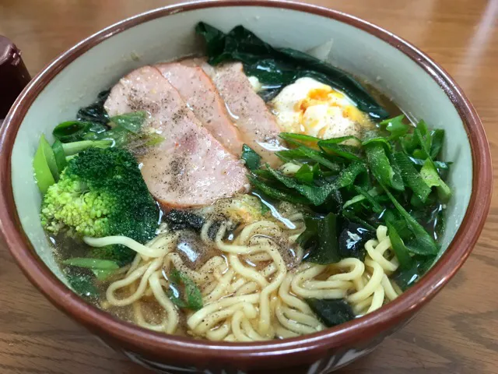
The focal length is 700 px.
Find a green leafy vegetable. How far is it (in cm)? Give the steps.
Position in the image: (281, 64)
Edges: (195, 29), (387, 112)
Apparent size = √((387 − 195)² + (112 − 29)²) = 209 px
Actual size ≈ 9.7 cm
Distance from the camera = focal length × actual size / apparent size = 700 × 9.7 / 209 = 32.5 cm
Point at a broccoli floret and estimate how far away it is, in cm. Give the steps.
Position in the image: (101, 201)
Edges: (51, 185), (157, 220)
Apparent size = √((157 − 51)² + (220 − 185)²) = 112 px
Actual size ≈ 4.2 cm
Distance from the camera = focal length × actual size / apparent size = 700 × 4.2 / 112 = 26.2 cm
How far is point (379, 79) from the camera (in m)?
0.32
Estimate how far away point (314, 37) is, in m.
0.32
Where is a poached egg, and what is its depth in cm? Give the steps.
Position in the image: (317, 111)
Edges: (272, 100), (373, 125)
Apparent size = √((373 − 272)² + (125 − 100)²) = 104 px
Actual size ≈ 4.5 cm
Distance from the camera = focal length × actual size / apparent size = 700 × 4.5 / 104 = 30.3 cm
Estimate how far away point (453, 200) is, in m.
0.26
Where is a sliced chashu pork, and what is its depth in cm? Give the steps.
Position in the image: (180, 146)
Edges: (126, 75), (216, 199)
Apparent size = √((216 − 126)² + (199 − 75)²) = 153 px
Actual size ≈ 6.3 cm
Distance from the camera = focal length × actual size / apparent size = 700 × 6.3 / 153 = 28.8 cm
